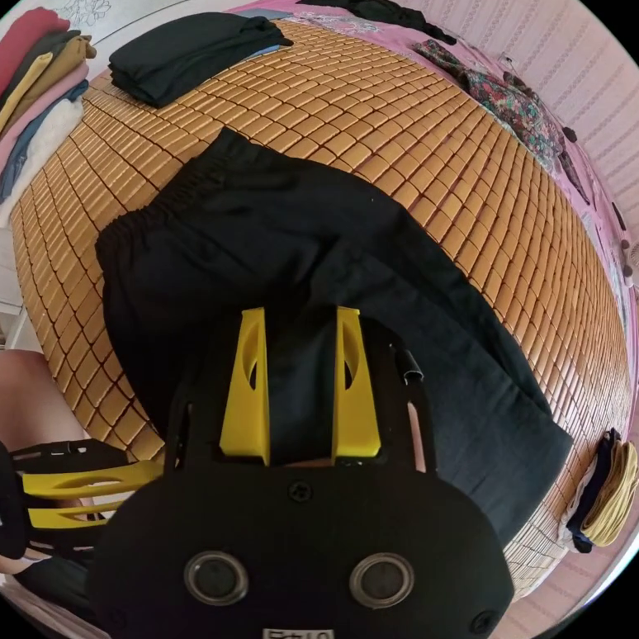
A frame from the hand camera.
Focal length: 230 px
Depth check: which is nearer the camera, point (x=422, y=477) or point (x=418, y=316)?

point (x=422, y=477)

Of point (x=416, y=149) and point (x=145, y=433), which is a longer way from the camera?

point (x=416, y=149)

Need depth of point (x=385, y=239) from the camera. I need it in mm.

175 mm

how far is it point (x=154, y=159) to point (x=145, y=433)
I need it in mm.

296 mm

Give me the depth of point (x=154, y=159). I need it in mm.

189 mm

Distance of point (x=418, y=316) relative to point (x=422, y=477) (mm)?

143 mm

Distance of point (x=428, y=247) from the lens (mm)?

176 mm

